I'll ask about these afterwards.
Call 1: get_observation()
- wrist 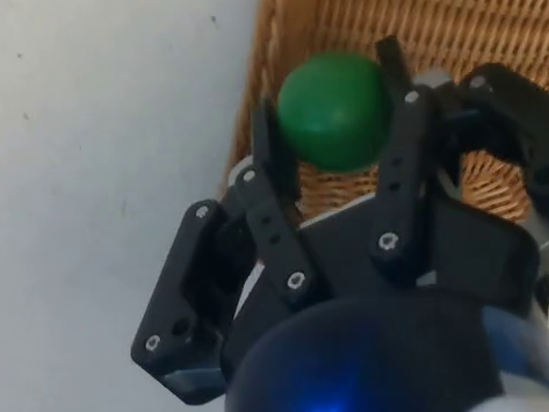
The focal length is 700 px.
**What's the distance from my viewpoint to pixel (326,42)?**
34.9 centimeters

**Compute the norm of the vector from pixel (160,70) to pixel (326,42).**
9.3 centimeters

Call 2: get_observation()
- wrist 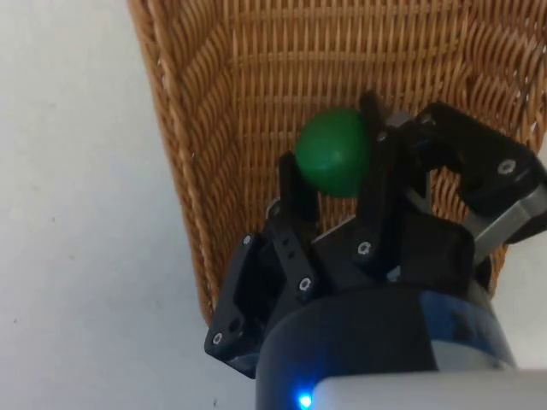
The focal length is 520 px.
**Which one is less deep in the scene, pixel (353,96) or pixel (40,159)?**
pixel (353,96)

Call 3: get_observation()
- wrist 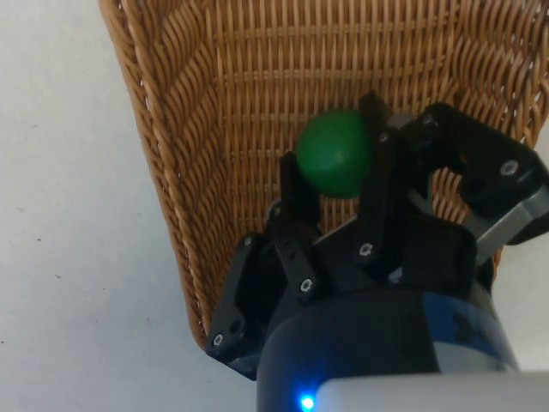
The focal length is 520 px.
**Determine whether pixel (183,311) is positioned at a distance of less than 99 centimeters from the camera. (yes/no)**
yes

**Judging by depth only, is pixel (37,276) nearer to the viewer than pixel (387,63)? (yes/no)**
no

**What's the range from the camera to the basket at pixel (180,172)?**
27.2 centimeters

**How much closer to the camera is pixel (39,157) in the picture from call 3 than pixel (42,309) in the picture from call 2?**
13.0 centimeters

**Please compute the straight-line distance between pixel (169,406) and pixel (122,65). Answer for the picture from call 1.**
34.4 centimeters

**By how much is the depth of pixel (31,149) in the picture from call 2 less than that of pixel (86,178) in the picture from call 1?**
8.5 centimeters

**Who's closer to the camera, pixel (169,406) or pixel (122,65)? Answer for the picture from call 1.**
pixel (122,65)

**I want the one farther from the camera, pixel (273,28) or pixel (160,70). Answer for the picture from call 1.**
pixel (160,70)

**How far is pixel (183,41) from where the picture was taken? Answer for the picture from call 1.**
36.7 centimeters

